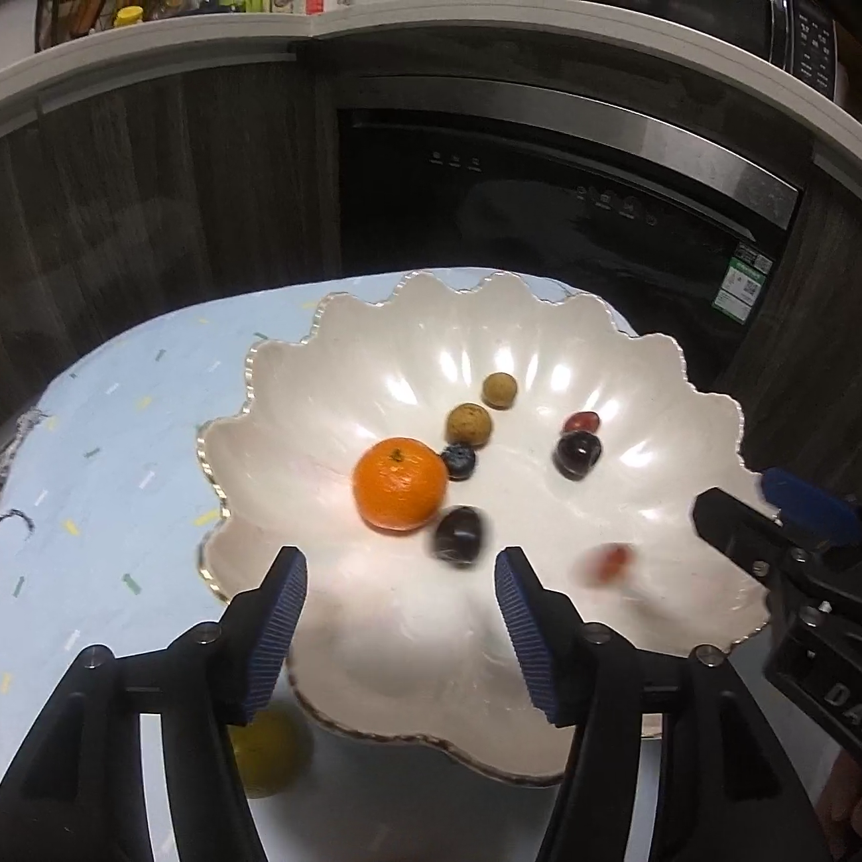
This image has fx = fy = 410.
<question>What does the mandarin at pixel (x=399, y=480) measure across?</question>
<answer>44 millimeters</answer>
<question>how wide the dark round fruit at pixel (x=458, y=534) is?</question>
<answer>22 millimeters</answer>
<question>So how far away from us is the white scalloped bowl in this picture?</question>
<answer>158 millimeters</answer>
